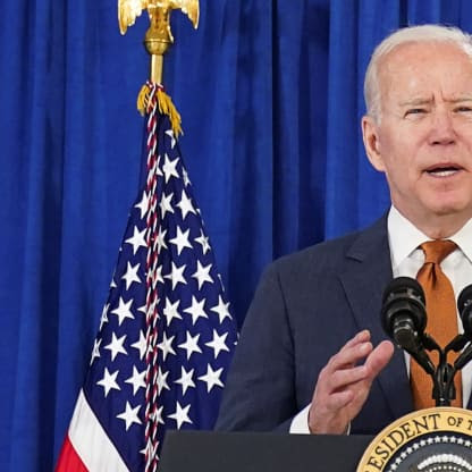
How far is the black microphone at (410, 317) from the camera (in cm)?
512.6
